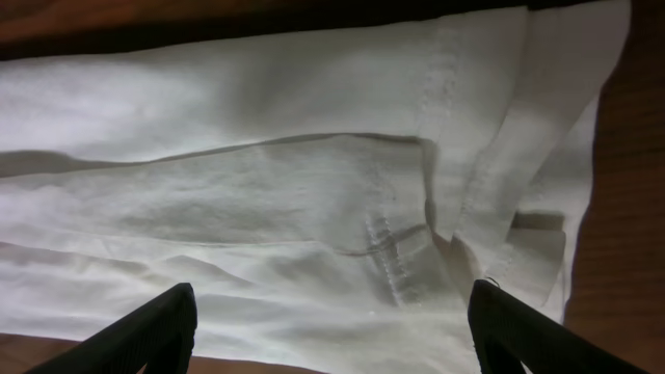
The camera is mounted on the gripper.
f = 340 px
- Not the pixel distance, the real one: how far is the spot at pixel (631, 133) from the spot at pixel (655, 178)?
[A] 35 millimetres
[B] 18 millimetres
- [B]
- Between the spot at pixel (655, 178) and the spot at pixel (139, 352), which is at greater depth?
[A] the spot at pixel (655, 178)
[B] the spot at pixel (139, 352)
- [A]
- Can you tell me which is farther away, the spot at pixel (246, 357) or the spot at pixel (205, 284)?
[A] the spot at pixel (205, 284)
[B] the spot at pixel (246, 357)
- [B]
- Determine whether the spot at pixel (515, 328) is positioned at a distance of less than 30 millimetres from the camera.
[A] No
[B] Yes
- [A]
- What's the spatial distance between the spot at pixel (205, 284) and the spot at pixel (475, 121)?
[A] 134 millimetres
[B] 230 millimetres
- [A]
